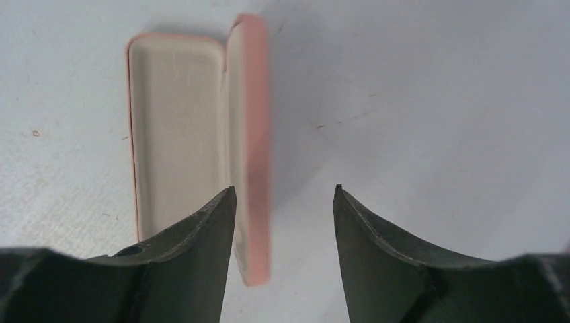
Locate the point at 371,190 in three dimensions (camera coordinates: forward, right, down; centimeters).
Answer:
(28.5, 8.2, 2.8)

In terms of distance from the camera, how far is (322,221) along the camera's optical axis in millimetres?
275

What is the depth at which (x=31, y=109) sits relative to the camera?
0.199 m

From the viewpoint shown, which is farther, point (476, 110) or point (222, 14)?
point (476, 110)

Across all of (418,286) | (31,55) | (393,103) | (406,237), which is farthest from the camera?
(393,103)

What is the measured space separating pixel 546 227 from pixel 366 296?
41.2 cm

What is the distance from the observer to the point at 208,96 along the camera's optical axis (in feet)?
0.755

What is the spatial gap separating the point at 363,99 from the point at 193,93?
0.150 m

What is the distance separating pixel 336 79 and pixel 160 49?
145mm

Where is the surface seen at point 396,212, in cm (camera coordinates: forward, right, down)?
(29.7, 11.2, 5.3)

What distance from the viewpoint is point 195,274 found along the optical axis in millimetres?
80

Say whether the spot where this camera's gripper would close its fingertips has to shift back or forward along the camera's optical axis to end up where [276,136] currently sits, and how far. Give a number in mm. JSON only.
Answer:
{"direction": "forward", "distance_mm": 101}

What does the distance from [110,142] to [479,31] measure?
0.357 metres

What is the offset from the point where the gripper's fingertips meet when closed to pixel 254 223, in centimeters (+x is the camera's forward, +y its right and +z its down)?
(1.9, -1.8, 1.9)

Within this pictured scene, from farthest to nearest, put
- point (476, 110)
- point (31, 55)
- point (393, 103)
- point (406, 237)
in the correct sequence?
point (476, 110)
point (393, 103)
point (31, 55)
point (406, 237)

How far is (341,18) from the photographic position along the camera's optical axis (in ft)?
0.822

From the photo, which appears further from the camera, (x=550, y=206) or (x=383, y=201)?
(x=550, y=206)

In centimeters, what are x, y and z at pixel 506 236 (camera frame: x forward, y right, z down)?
(34.6, 26.5, 9.0)

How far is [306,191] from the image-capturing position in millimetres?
266

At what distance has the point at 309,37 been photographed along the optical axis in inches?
9.66

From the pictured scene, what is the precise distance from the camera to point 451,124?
11.79 inches

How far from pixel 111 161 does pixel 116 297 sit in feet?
0.655

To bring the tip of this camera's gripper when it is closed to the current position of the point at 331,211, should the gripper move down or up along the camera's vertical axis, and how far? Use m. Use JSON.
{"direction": "down", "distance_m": 0.031}

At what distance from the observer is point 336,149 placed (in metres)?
0.268

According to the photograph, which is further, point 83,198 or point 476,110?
point 476,110

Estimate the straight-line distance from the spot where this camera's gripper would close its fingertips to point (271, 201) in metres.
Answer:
0.111

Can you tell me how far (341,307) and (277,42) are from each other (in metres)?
0.261
